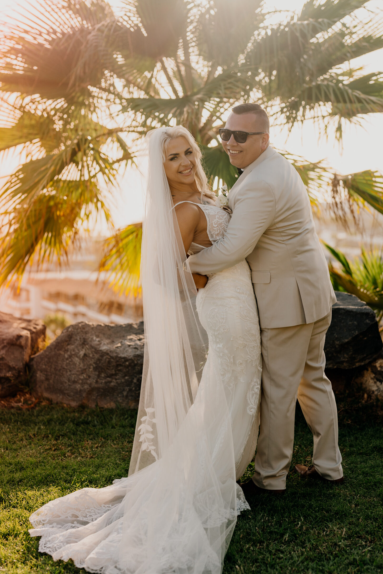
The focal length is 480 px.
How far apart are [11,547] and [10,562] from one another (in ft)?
0.40

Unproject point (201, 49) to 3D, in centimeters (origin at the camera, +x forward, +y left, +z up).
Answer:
(515, -11, 259)

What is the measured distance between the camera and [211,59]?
507 cm

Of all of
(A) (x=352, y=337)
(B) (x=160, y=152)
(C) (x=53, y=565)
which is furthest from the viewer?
(A) (x=352, y=337)

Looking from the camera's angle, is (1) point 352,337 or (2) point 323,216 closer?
(1) point 352,337

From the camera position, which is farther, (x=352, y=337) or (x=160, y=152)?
(x=352, y=337)

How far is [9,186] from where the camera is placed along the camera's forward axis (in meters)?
5.07

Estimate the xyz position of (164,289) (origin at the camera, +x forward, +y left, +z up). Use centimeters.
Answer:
(285, 16, -1)

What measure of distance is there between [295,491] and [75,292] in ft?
47.8

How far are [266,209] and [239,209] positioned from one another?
16cm

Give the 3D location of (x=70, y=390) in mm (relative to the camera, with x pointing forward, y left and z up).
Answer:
(4807, 1219, -1040)

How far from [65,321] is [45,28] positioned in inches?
374

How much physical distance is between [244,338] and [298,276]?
511 mm

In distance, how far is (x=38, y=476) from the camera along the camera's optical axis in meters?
3.42

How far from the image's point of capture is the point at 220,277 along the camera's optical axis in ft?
9.82

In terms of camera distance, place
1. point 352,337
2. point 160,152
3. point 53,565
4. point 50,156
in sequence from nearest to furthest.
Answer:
point 53,565, point 160,152, point 352,337, point 50,156

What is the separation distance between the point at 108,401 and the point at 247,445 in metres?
2.09

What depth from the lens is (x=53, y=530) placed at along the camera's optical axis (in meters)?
2.63

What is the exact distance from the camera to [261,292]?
3.01 meters

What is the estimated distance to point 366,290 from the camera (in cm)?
557

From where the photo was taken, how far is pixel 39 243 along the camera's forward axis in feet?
18.2

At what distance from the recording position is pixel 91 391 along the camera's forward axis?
4.74m

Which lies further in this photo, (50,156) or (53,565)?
(50,156)
